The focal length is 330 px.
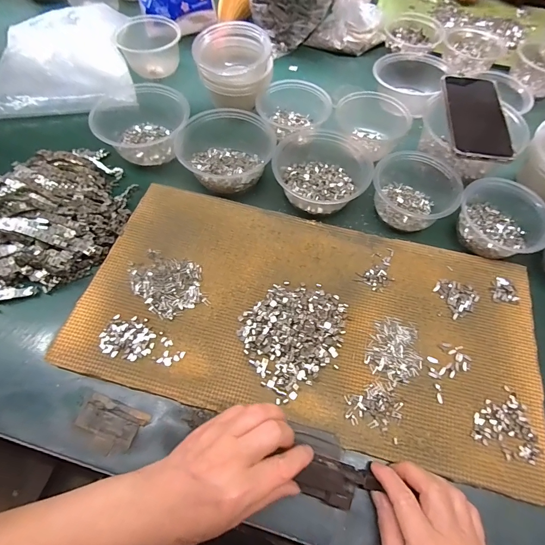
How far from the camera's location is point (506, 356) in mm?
362

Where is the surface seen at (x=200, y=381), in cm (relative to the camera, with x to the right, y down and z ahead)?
(-7.5, 11.4, 34.8)

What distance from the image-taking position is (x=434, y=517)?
0.261 meters

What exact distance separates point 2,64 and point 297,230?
606 millimetres

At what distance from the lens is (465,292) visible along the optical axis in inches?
15.66

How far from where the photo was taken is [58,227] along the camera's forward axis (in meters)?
0.396

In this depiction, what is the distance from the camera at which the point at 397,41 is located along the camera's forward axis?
596 millimetres

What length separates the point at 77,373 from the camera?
0.353 metres

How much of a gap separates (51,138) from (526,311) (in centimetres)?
74.8

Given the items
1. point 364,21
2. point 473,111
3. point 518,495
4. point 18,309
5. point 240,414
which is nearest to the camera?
point 240,414

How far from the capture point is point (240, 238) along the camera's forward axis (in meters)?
0.439

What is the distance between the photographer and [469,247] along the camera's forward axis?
427 millimetres

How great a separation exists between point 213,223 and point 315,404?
0.265 meters

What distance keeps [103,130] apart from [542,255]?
64.4cm

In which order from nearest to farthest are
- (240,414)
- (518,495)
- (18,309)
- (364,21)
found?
(240,414), (518,495), (18,309), (364,21)

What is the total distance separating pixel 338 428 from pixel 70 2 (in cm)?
88.2

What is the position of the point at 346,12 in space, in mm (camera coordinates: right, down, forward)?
(147, -513, 633)

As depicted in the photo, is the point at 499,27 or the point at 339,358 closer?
the point at 339,358

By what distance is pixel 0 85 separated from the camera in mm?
568

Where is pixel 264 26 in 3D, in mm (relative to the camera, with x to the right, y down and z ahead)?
(-15, -478, 629)

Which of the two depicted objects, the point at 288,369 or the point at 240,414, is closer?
the point at 240,414

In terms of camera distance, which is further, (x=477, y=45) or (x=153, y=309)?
(x=477, y=45)

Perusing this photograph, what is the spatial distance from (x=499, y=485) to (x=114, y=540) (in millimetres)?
337
